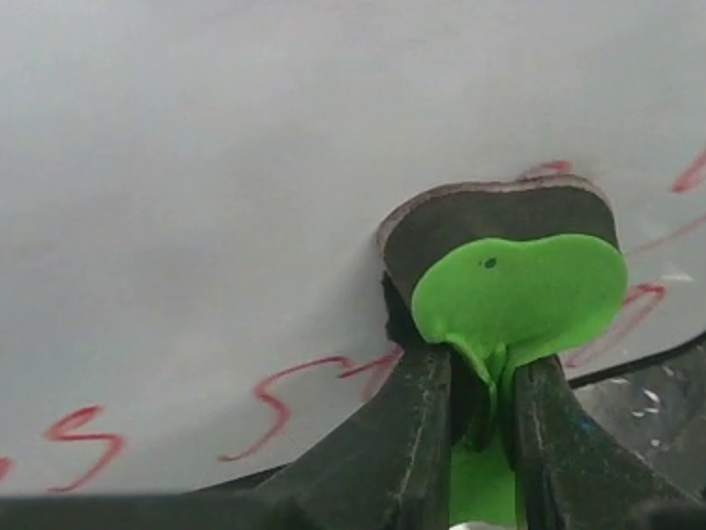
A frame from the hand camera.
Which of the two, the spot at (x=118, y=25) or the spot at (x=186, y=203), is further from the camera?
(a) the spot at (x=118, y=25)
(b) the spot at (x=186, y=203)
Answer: b
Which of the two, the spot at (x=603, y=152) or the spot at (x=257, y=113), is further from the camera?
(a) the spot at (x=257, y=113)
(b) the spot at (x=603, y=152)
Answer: b
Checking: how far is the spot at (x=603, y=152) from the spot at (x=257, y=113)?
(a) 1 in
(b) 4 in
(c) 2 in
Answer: c
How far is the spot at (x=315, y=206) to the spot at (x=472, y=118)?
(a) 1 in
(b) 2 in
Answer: a
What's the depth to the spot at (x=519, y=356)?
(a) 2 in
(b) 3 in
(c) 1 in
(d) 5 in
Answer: d
